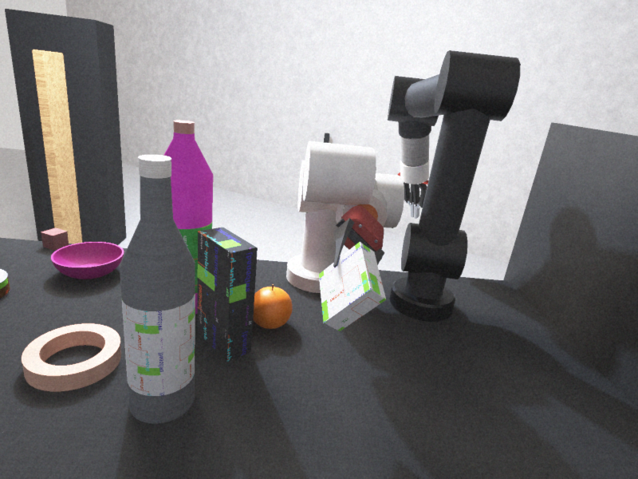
Is the box at (x=351, y=287) more distant from the camera than 30 cm? Return JSON.
Answer:
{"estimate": true}
How far into the scene is the bottle at (x=158, y=303), counting from the camera in centimeters? Return JSON.
Answer:
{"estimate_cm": 41.8}
The spot at (x=112, y=253) farther than the spot at (x=209, y=201) by in centimeters? Return JSON.
Answer:
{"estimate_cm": 17.6}
What is the depth value of the bowl at (x=87, y=259) in centimeters? Return JSON.
Answer:
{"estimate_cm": 81.2}
